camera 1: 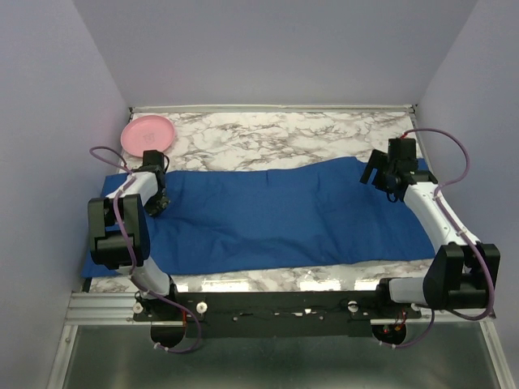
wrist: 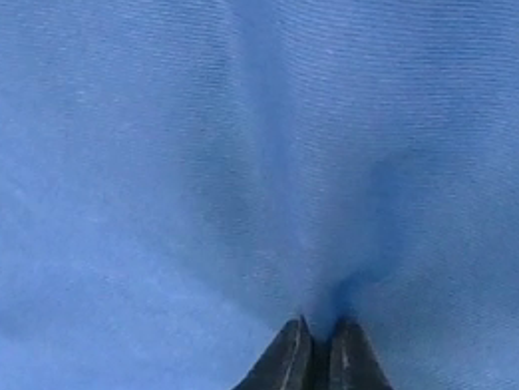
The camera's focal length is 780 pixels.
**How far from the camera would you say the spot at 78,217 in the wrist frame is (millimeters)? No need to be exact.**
163

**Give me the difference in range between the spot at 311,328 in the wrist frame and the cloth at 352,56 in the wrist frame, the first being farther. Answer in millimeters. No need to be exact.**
24

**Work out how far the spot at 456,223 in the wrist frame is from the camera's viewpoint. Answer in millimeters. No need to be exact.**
135

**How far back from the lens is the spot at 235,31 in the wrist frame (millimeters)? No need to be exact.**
136

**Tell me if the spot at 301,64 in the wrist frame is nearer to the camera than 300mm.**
yes

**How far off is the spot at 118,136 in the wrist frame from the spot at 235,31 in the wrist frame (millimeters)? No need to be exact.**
33

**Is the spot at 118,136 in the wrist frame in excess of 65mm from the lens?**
yes

